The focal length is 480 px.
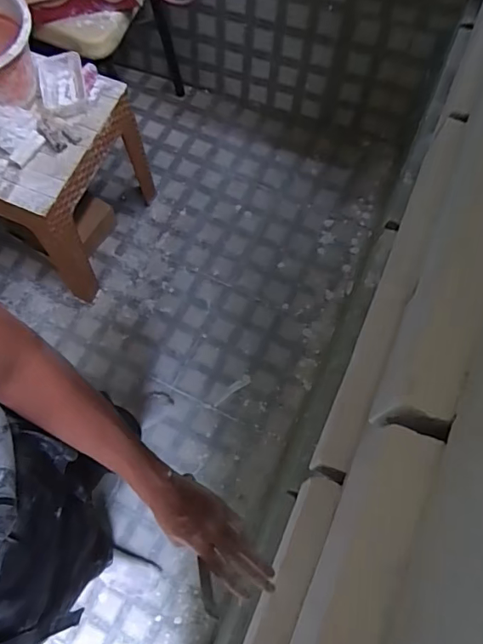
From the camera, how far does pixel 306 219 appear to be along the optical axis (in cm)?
182.7

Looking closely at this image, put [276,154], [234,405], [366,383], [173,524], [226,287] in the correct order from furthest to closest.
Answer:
[276,154] > [226,287] > [234,405] > [366,383] > [173,524]

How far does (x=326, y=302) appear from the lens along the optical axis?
1654mm

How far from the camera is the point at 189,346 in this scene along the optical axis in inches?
61.92

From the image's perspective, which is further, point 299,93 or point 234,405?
point 299,93

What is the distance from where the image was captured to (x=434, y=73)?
165.7 centimetres

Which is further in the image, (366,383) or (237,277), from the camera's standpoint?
(237,277)

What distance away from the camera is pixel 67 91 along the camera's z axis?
4.402ft

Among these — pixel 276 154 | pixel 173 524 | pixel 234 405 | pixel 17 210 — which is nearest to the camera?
pixel 173 524

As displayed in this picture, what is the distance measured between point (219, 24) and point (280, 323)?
100.7 centimetres

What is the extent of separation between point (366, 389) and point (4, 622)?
1.692 feet

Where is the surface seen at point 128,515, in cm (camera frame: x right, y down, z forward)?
(-33.8, 58.2, 133.9)

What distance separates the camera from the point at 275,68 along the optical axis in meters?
1.855

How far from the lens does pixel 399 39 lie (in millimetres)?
1606

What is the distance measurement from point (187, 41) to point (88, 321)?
102.2 cm

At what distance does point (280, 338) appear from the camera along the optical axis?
1.591 metres

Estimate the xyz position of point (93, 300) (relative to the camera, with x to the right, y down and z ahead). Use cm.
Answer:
(-50.4, -6.6, 160.0)

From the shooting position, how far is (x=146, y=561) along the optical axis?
128.1cm

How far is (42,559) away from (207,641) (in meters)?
0.992

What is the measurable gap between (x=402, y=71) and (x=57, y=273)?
127.3cm

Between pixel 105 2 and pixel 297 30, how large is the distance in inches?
24.85

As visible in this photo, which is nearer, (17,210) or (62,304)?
(17,210)

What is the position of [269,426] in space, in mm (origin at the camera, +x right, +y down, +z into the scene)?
(83, 331, 1465)
